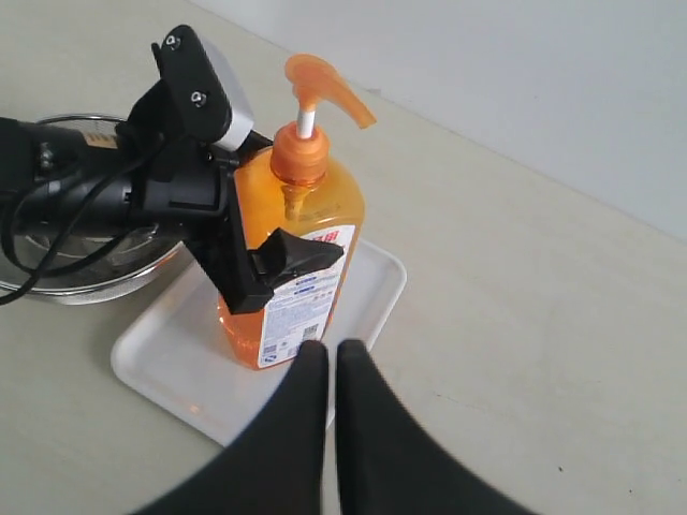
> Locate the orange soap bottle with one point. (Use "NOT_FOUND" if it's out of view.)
(306, 215)
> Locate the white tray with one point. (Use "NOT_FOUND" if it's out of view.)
(161, 355)
